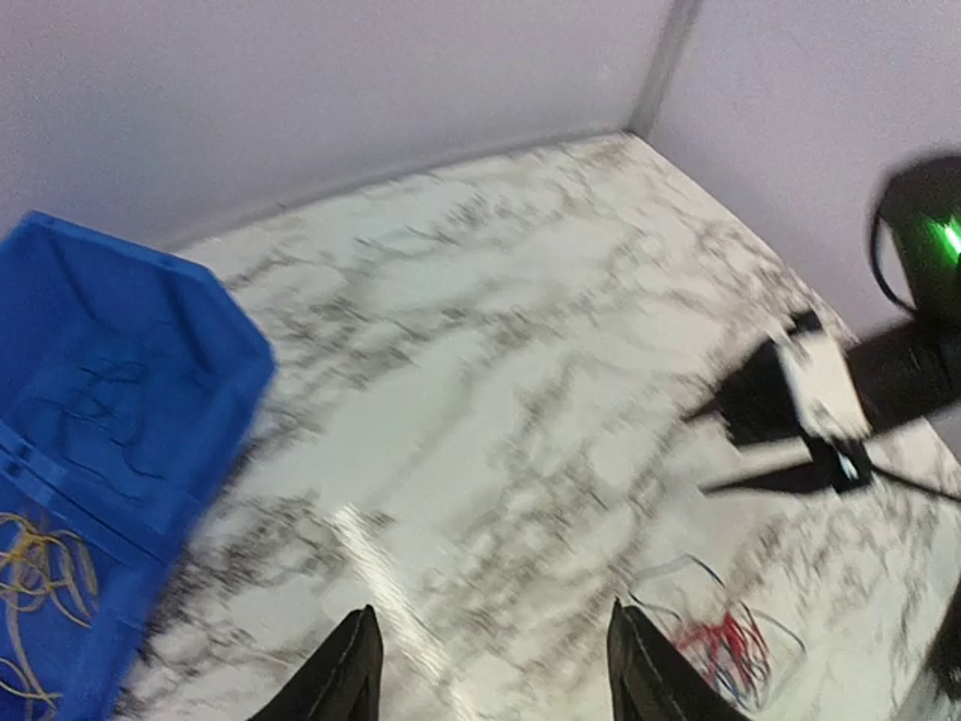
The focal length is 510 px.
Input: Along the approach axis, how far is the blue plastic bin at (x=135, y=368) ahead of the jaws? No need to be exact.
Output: 24 centimetres along the approach axis.
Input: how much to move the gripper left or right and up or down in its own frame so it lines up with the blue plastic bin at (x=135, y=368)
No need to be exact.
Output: The in-plane displacement from the gripper axis to the blue plastic bin at (x=135, y=368) amounts to 28 centimetres to the left and 5 centimetres down.
